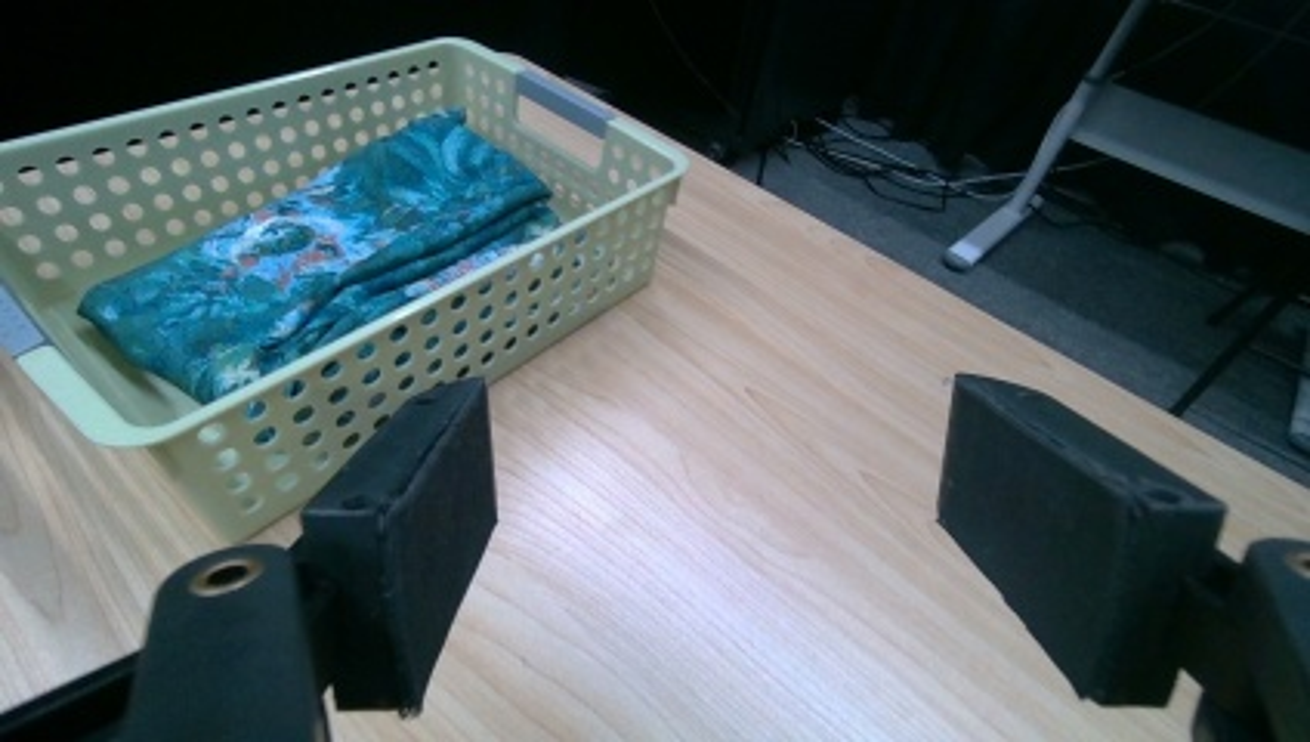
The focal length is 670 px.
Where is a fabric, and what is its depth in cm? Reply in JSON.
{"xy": [329, 248], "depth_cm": 37.4}
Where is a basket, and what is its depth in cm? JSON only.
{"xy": [125, 183], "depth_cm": 34.3}
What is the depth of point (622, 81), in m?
1.732
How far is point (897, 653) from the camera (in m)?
0.281
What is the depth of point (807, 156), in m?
1.973
